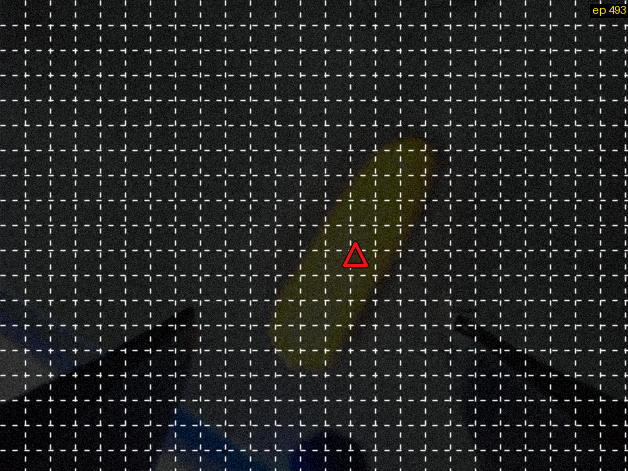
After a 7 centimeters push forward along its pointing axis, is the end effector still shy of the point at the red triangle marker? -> Yes.
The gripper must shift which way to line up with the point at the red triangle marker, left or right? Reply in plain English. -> Hmm, right.
